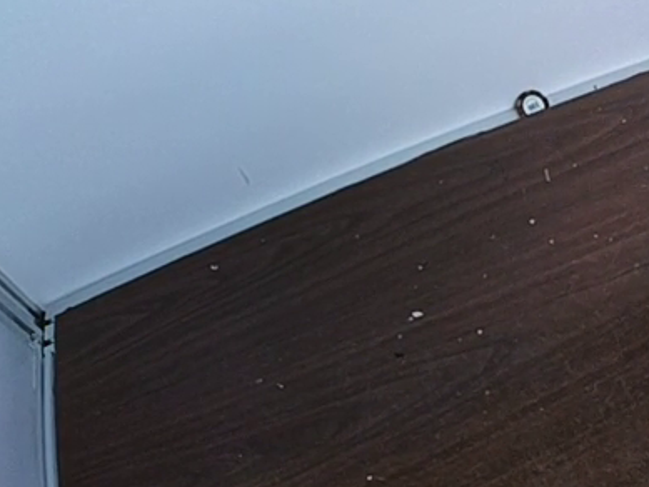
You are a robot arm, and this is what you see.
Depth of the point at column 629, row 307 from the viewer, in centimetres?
It's about 40.2cm away.
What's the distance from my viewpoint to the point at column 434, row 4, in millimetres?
Estimated at 496mm.
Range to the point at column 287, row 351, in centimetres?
About 47.1cm from the camera.
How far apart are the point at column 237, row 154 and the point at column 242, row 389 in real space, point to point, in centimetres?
The distance is about 23.4cm.
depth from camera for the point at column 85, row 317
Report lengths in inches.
I'd estimate 22.3in.
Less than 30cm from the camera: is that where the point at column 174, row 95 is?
no
